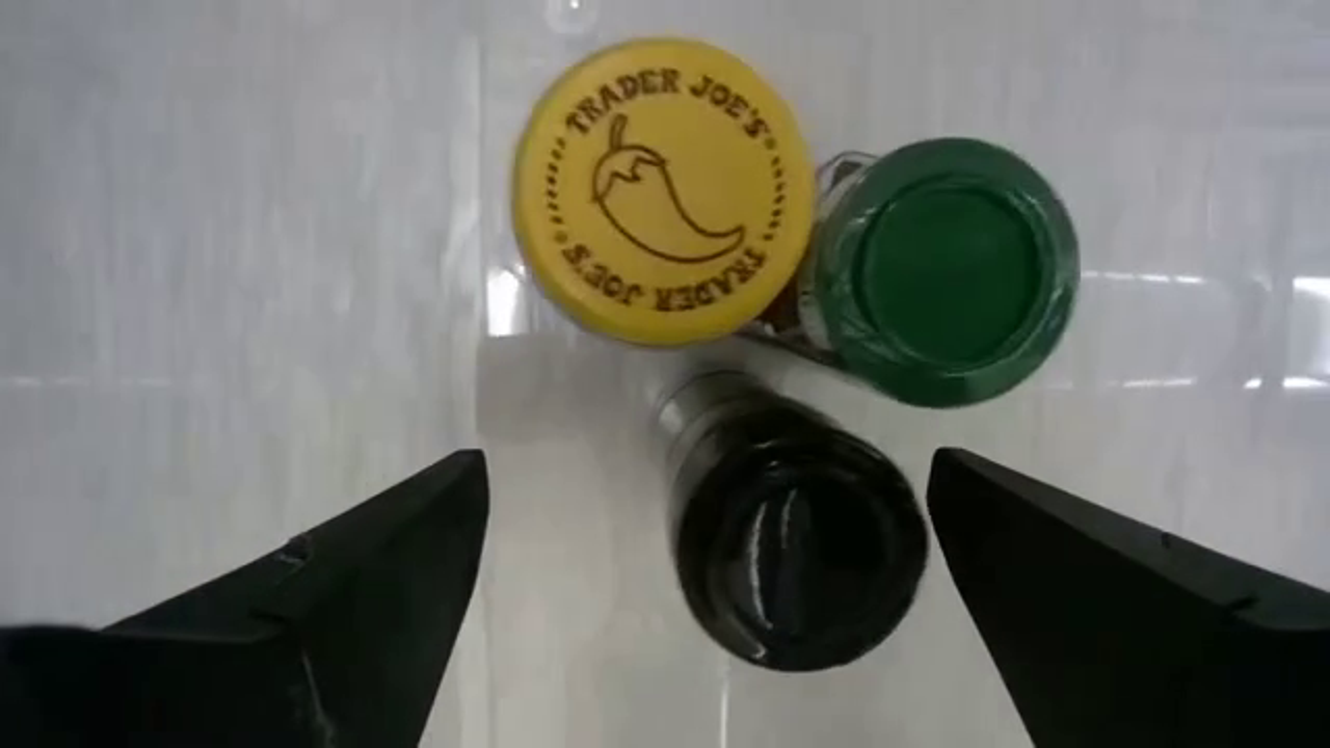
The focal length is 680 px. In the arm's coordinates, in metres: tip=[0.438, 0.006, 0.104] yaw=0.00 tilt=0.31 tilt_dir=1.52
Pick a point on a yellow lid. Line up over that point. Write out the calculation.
Yellow lid: at (661, 179)
Where the gripper would land: (720, 476)
Offset right in the image ≈ -0.010 m
Offset up in the image ≈ 0.049 m
Image right, in the arm's axes = (cos(yaw), sin(yaw)) = (cos(0.00), sin(0.00)) = (1.000, 0.000)
Image up, in the arm's axes = (-sin(yaw), cos(yaw)) = (0.000, 1.000)
Move = offset right × image right + offset up × image up = -0.010 × (1.000, 0.000) + 0.049 × (0.000, 1.000) = (-0.010, 0.049) m
Target = tip + move = (0.438, 0.006) + (-0.010, 0.049) = (0.428, 0.055) m
Length of the move = √((-0.010)² + 0.049²) = 0.050 m
Lined up before the move (within 0.02 m)? 0.050 ≥ 0.02, so no
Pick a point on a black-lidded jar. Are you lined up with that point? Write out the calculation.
Black-lidded jar: at (801, 539)
Where the gripper would land: (720, 476)
Offset right in the image ≈ 0.014 m
Offset up in the image ≈ -0.010 m
Image right, in the arm's axes = (cos(yaw), sin(yaw)) = (cos(0.00), sin(0.00)) = (1.000, 0.000)
Image up, in the arm's axes = (-sin(yaw), cos(yaw)) = (0.000, 1.000)
Move = offset right × image right + offset up × image up = 0.014 × (1.000, 0.000) + (-0.010) × (0.000, 1.000) = (0.014, -0.010) m
Target = tip + move = (0.438, 0.006) + (0.014, -0.010) = (0.452, -0.004) m
Length of the move = √(0.014² + (-0.010)²) = 0.017 m
Lined up (within 0.02 m)? 0.017 < 0.02, so yes
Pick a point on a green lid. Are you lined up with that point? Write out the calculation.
Green lid: at (948, 269)
Where the gripper would land: (720, 476)
Offset right in the image ≈ 0.037 m
Offset up in the image ≈ 0.035 m
Image right, in the arm's axes = (cos(yaw), sin(yaw)) = (cos(0.00), sin(0.00)) = (1.000, 0.000)
Image up, in the arm's axes = (-sin(yaw), cos(yaw)) = (0.000, 1.000)
Move = offset right × image right + offset up × image up = 0.037 × (1.000, 0.000) + 0.035 × (0.000, 1.000) = (0.037, 0.035) m
Target = tip + move = (0.438, 0.006) + (0.037, 0.035) = (0.475, 0.041) m
Length of the move = √(0.037² + 0.035²) = 0.051 m
Lined up (within 0.02 m)? 0.051 ≥ 0.02, so no
